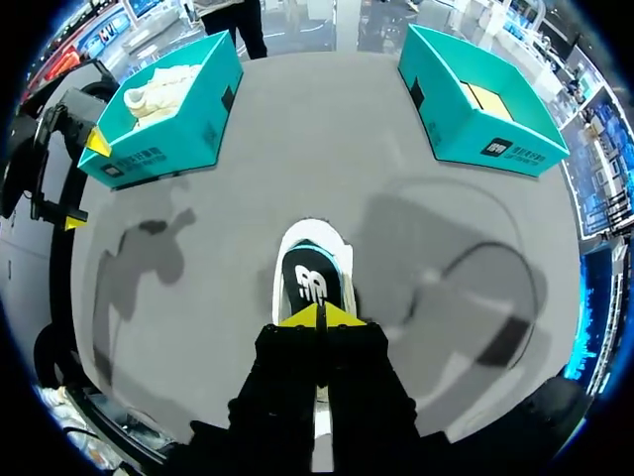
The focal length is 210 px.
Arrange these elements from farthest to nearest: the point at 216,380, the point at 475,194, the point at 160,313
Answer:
the point at 475,194 → the point at 160,313 → the point at 216,380

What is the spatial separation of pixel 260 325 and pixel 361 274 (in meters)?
0.161

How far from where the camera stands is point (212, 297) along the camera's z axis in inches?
10.93

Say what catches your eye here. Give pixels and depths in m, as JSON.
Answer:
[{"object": "insole", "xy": [308, 284], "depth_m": 0.199}]

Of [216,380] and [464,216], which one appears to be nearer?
[216,380]

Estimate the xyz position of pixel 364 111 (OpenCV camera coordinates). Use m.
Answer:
(0.081, -0.223, 0.352)

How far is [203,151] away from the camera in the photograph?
0.967 feet

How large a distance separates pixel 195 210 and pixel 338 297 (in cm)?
27.8

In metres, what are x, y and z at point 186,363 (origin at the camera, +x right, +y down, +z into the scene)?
(-0.229, 0.229, 0.247)

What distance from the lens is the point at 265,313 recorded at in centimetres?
27.2

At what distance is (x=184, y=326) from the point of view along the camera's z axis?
0.265 meters

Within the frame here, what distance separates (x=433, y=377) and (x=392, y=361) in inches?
3.40

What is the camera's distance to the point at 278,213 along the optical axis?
12.09 inches

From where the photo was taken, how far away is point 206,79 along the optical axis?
24.7cm

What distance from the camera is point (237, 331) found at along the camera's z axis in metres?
0.265

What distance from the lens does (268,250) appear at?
0.966 feet

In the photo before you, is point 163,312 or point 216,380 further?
point 163,312

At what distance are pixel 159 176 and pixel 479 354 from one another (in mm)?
702
